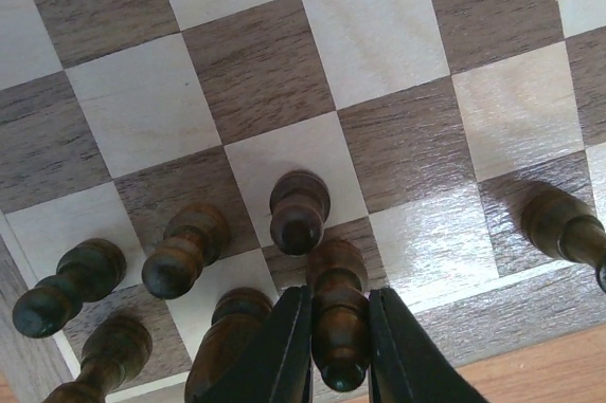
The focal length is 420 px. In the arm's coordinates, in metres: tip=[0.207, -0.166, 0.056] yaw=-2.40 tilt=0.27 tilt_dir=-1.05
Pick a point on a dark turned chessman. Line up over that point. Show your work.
Dark turned chessman: at (90, 270)
Where the gripper would land: (341, 314)
Error right in the image ≈ -0.061 m
Error up in the image ≈ 0.008 m
Image right, in the arm's axes = (cos(yaw), sin(yaw)) = (cos(-2.40), sin(-2.40)) = (-0.737, -0.675)
Image up, in the arm's axes = (-sin(yaw), cos(yaw)) = (0.675, -0.737)
Move = error right × image right + error up × image up = -0.061 × (-0.737, -0.675) + 0.008 × (0.675, -0.737) = (0.050, 0.035) m
Goal = tip + move = (0.207, -0.166) + (0.050, 0.035) = (0.257, -0.131) m
Length of the move = √(0.050² + 0.035²) = 0.061 m
Already lined up (within 0.02 m)? 0.061 ≥ 0.02, so no
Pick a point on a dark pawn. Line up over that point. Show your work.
Dark pawn: at (198, 233)
Where the gripper would land: (341, 314)
Error right in the image ≈ -0.033 m
Error up in the image ≈ 0.017 m
Image right, in the arm's axes = (cos(yaw), sin(yaw)) = (cos(-2.40), sin(-2.40)) = (-0.737, -0.675)
Image up, in the arm's axes = (-sin(yaw), cos(yaw)) = (0.675, -0.737)
Move = error right × image right + error up × image up = -0.033 × (-0.737, -0.675) + 0.017 × (0.675, -0.737) = (0.036, 0.010) m
Goal = tip + move = (0.207, -0.166) + (0.036, 0.010) = (0.243, -0.156) m
Length of the move = √(0.036² + 0.010²) = 0.037 m
Already lined up (within 0.02 m)? 0.037 ≥ 0.02, so no
